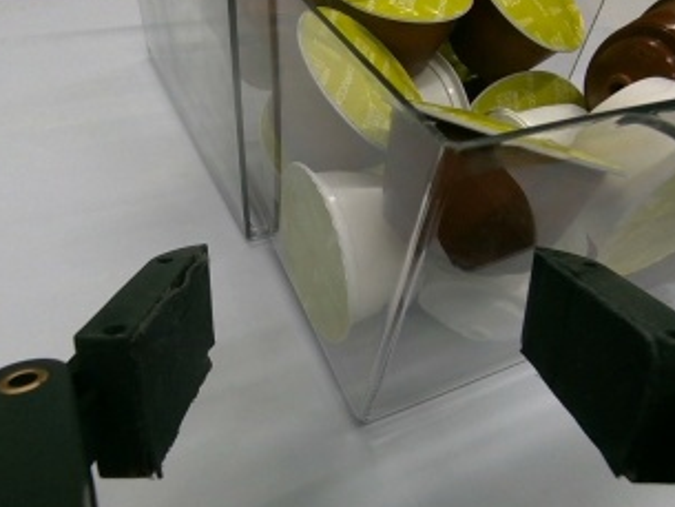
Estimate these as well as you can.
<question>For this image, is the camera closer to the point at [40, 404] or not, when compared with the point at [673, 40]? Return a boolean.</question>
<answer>true</answer>
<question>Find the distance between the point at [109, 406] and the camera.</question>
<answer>The distance from the camera to the point at [109, 406] comes out to 7.2 centimeters.</answer>
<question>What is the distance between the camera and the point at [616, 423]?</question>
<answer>The scene depth at the point at [616, 423] is 7.9 centimeters.</answer>
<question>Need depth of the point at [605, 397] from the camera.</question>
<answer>The camera is separated from the point at [605, 397] by 8.1 centimeters.</answer>
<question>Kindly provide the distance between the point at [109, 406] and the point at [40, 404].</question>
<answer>As the crow flies, the point at [109, 406] to the point at [40, 404] is 1.2 centimeters.</answer>
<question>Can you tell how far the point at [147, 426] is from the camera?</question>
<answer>The range from the camera to the point at [147, 426] is 7.4 centimeters.</answer>
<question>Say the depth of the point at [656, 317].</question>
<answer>The estimated depth of the point at [656, 317] from the camera is 7.7 centimeters.</answer>
